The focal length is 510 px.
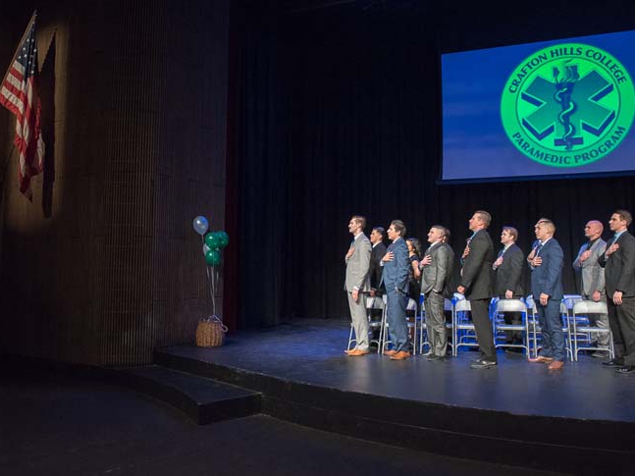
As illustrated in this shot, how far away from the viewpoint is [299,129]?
10147mm

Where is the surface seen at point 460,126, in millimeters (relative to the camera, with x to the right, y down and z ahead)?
(2296, -1792, 8194)

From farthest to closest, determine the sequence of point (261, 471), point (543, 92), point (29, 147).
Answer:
point (543, 92), point (29, 147), point (261, 471)

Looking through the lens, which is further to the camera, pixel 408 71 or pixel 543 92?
pixel 408 71

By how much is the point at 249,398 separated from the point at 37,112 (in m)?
4.38

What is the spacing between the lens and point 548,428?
2.98 m

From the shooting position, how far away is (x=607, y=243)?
18.1ft

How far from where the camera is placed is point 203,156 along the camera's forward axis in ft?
21.4

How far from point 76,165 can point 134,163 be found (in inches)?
31.8

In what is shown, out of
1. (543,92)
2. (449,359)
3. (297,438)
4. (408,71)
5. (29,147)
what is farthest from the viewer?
(408,71)

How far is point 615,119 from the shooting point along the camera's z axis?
23.6ft

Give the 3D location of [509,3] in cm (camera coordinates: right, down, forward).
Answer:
(316, -385, 838)

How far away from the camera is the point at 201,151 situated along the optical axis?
649 centimetres

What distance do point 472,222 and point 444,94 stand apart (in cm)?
413

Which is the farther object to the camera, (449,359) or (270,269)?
(270,269)

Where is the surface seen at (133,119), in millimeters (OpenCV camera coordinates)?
(-2114, -1368, 5949)

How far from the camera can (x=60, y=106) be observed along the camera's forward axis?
20.9 feet

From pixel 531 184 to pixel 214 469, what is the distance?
712 cm

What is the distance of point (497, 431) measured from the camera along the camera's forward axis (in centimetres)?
309

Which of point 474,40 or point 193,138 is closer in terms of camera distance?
point 193,138

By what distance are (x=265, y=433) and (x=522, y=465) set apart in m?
1.74

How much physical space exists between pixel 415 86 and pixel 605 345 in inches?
215

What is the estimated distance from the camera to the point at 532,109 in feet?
25.1
